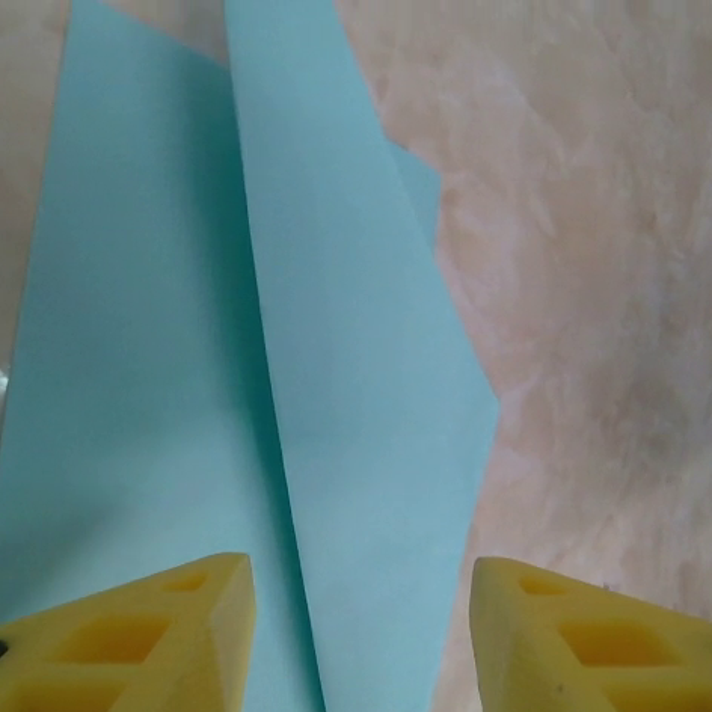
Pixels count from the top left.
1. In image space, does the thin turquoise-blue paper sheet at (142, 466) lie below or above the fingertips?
In the photo, the thin turquoise-blue paper sheet at (142, 466) is above the fingertips.
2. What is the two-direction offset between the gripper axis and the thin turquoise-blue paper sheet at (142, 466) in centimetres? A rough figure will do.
Left: 4 centimetres / up: 1 centimetre.
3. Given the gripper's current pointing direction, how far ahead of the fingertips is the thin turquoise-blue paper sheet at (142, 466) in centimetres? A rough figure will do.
2 centimetres.
